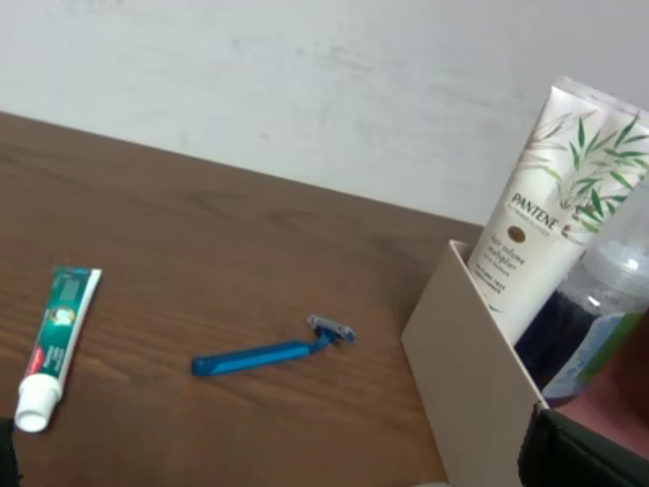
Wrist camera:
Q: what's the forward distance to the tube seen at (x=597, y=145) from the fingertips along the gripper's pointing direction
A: ~0.20 m
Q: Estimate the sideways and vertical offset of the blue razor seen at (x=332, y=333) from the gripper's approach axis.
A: 0.05 m right, 0.15 m down
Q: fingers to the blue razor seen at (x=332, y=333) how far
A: ~0.30 m
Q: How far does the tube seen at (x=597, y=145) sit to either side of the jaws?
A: 0.18 m right
